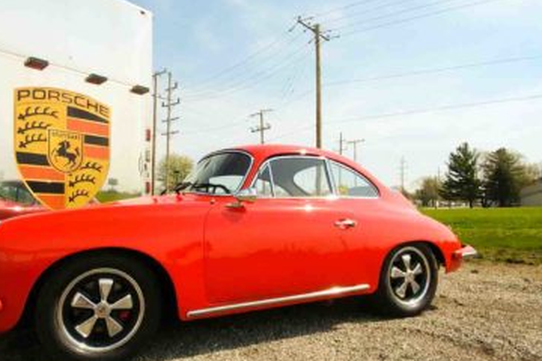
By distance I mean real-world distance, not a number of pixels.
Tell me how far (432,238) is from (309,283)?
4.90 ft

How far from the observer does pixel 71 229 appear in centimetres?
241

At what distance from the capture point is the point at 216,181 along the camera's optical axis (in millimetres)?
3531

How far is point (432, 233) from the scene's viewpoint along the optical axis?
4.22 m

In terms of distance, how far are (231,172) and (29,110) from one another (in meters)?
2.82

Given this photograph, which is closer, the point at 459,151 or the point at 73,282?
the point at 73,282

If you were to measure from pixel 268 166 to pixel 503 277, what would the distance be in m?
4.19

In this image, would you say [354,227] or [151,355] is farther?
[354,227]

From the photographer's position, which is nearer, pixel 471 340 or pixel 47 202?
pixel 471 340

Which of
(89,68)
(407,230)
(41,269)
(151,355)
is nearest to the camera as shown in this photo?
(41,269)

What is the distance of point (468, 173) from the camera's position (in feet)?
256

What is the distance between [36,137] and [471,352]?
4770 millimetres

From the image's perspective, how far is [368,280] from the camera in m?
3.72

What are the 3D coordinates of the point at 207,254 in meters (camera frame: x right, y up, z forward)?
(-0.46, -0.53, 2.86)

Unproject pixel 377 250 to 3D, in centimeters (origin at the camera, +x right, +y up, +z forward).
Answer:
(90, -62, 378)

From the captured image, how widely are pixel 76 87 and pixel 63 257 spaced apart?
3.32m

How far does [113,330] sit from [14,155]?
2.96 metres

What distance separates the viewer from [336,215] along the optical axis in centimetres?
365

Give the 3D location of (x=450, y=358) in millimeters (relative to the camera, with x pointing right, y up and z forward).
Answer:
(1180, -1208, 2947)

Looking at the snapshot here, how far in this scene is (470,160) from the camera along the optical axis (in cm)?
7835

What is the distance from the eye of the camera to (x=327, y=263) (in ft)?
11.4

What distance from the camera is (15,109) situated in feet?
14.5

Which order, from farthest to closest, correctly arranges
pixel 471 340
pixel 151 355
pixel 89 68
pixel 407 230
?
pixel 89 68 → pixel 407 230 → pixel 471 340 → pixel 151 355
